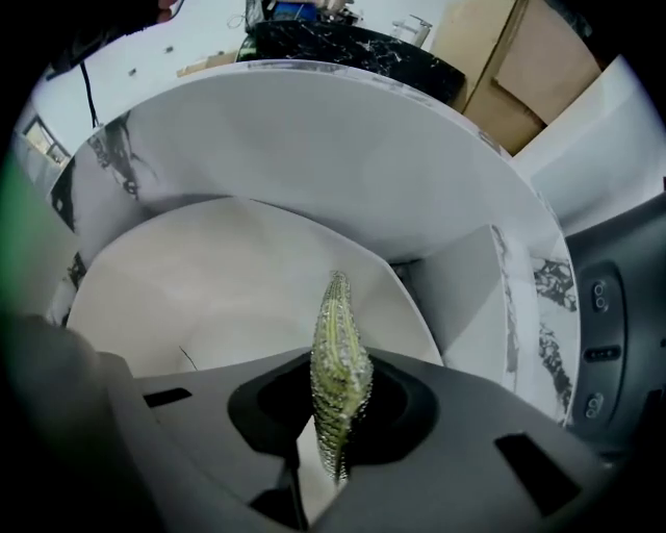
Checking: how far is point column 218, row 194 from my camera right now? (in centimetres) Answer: The camera is 10cm from point column 218, row 194.
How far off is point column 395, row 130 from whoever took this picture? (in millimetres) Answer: Somewhere near 51mm.
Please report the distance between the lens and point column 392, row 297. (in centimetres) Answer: Its depth is about 12cm.
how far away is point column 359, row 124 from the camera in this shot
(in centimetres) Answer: That's 5cm.
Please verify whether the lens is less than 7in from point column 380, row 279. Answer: yep
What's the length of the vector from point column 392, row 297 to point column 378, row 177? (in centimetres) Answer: My estimate is 9cm.
